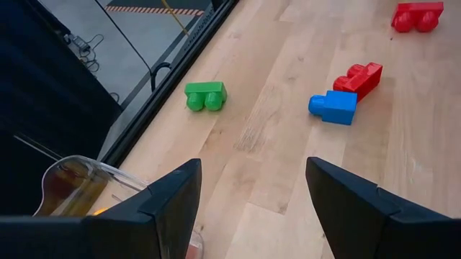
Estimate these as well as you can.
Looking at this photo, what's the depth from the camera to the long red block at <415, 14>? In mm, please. Approximately 382mm.
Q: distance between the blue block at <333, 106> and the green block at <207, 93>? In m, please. Approximately 0.188m.
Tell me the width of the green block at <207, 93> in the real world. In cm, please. Approximately 4.0cm.
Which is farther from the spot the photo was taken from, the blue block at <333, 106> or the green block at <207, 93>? The green block.
